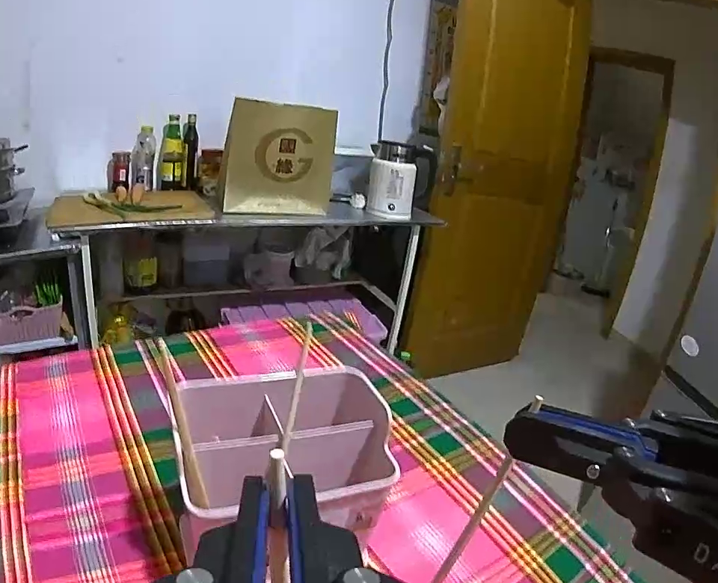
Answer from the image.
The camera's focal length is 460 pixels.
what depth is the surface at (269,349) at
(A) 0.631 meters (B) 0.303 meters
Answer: (A)
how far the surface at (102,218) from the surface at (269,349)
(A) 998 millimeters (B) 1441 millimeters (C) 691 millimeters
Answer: (C)
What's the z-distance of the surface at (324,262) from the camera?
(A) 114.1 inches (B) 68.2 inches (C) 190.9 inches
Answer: (B)
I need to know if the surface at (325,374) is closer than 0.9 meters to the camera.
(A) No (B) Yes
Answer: (B)
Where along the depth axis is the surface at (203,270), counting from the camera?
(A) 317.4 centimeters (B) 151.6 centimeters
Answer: (B)
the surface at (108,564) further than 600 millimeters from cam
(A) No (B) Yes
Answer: (A)
